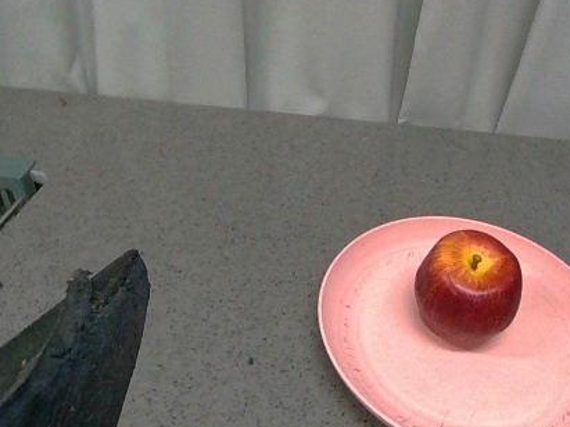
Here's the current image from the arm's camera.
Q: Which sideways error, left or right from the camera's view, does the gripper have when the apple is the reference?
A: Left
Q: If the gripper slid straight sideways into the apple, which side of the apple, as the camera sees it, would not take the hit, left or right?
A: Right
